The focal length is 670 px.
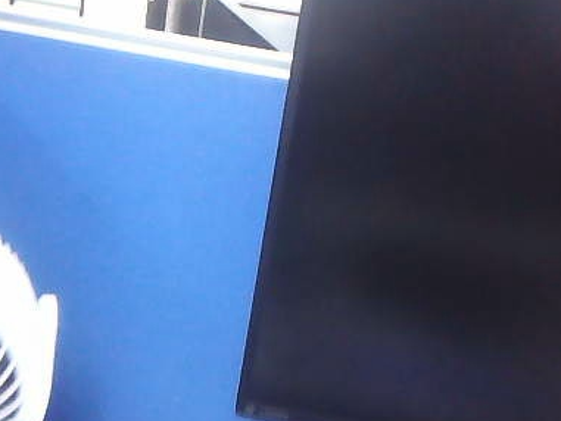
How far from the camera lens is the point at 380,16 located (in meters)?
0.427

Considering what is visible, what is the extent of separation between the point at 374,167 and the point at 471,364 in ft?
0.513

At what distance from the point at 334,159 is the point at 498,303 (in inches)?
5.94

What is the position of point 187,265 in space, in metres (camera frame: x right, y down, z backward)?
(-0.084, 0.050, -0.601)

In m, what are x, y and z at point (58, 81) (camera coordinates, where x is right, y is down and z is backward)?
(-0.189, -0.109, -0.565)

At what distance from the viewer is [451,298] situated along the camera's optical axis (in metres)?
0.463

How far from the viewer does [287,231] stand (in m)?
0.458

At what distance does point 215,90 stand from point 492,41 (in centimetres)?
23.3

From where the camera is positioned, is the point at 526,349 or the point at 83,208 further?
the point at 83,208

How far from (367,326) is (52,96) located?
328 mm

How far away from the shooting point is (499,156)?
1.449ft

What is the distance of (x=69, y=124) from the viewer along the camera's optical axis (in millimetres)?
574

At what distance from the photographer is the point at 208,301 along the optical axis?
608 mm

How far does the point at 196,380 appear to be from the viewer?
626mm

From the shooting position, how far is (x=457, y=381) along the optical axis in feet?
1.558

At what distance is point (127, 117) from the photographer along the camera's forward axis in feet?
1.874

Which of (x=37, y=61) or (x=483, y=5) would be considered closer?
(x=483, y=5)

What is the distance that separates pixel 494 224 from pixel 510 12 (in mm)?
136

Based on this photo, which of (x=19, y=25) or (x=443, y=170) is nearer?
(x=443, y=170)

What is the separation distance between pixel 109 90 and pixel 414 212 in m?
0.281

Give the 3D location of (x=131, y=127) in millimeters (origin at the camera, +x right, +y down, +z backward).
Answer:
(-128, -72, -573)
